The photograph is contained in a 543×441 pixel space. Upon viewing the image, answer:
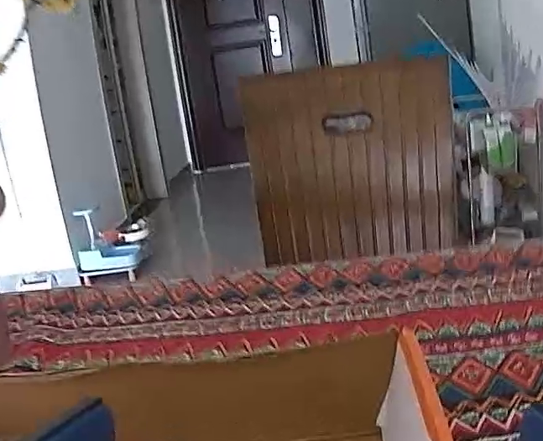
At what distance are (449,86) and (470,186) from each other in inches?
36.70

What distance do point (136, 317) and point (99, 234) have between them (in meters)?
2.667

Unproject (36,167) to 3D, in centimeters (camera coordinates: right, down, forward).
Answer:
(-110.1, -25.5, 277.8)

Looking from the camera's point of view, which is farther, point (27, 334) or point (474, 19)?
point (474, 19)

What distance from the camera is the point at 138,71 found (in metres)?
3.848

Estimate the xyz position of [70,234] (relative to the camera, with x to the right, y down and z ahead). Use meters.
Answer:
(-0.960, 0.060, 2.870)

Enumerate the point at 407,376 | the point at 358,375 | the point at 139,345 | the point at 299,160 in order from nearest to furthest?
the point at 407,376 < the point at 358,375 < the point at 139,345 < the point at 299,160

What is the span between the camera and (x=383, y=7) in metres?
2.879

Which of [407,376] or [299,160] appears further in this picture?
[299,160]

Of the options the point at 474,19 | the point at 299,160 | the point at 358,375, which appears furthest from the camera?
the point at 474,19

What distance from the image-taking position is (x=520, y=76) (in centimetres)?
208.5

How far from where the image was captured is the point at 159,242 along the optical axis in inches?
132.43

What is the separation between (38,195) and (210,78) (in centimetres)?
226.2

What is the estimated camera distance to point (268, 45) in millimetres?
4673

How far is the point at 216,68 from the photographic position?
4739mm

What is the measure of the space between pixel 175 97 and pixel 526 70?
3.083 meters

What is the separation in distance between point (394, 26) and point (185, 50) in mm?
2225

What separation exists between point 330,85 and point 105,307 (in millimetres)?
688

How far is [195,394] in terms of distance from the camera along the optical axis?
1.158ft

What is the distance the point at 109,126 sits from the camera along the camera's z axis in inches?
136.36

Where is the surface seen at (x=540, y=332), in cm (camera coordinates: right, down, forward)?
(20.4, 8.3, 43.7)

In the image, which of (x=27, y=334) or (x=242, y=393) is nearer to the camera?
(x=242, y=393)

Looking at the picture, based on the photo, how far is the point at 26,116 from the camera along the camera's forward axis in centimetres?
270.8
